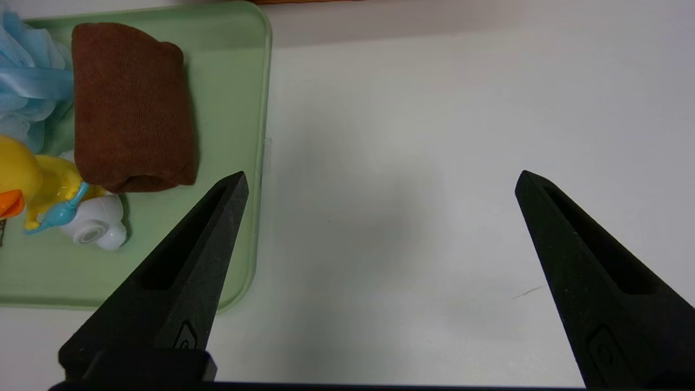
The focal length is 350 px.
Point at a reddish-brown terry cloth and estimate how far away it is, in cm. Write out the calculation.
Location: (136, 150)
Edge pixels: (132, 27), (137, 191)
Apparent span = √((137 - 132)² + (191 - 27)²) = 164 px
Actual span ≈ 12.4 cm
Depth = focal length · actual span / apparent span = 350 · 12.4 / 164 = 26.5 cm
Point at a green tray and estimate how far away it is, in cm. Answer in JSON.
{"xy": [63, 275], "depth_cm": 29.3}
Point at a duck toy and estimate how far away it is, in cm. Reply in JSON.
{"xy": [44, 188], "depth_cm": 23.5}
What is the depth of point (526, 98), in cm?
27.3
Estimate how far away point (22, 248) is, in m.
0.304
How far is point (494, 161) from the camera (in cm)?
26.6
